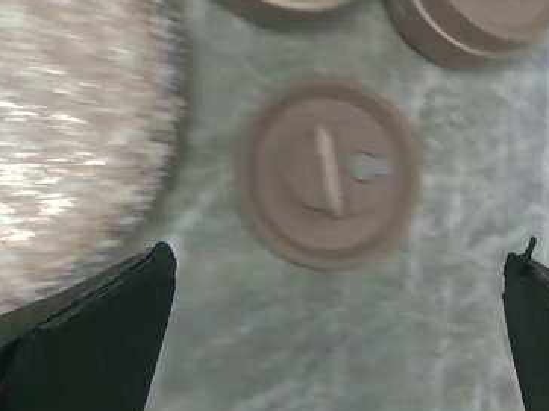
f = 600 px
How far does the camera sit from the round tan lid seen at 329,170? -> The depth is 35.1 cm.
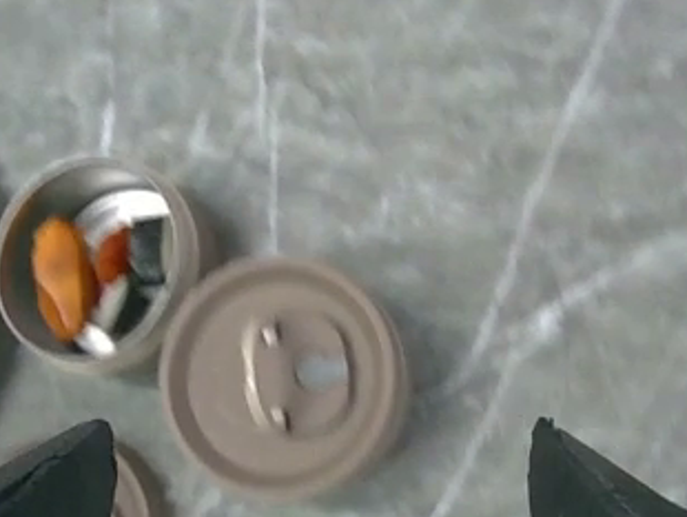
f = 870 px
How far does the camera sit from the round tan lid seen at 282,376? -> The depth is 40.7 cm.
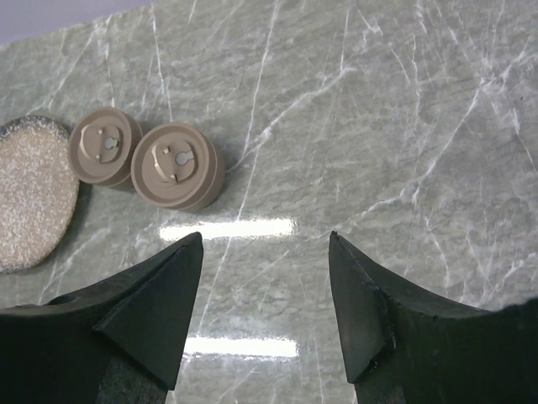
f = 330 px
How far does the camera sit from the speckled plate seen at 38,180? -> The depth is 56.7 cm.
